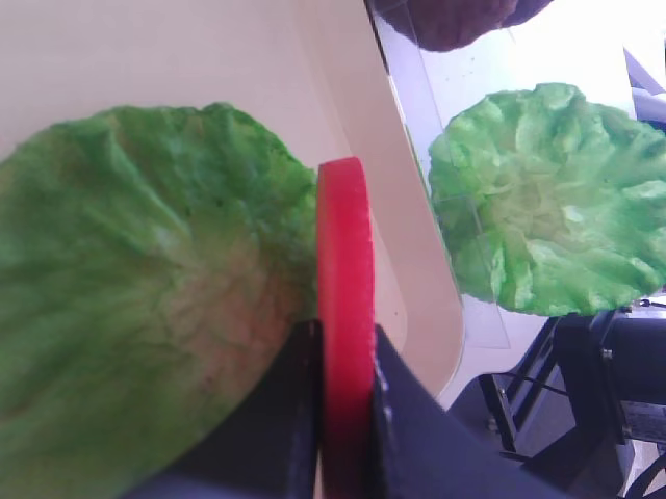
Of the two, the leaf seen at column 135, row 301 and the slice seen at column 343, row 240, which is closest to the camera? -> The slice.
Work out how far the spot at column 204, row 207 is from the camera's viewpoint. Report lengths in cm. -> Approximately 14.2 centimeters.
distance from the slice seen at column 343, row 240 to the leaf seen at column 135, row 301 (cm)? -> Approximately 6.5 centimeters.
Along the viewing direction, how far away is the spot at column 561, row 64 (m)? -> Approximately 0.413 meters.
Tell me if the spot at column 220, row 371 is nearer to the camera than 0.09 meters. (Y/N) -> N.
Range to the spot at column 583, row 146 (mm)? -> Approximately 222 millimeters.
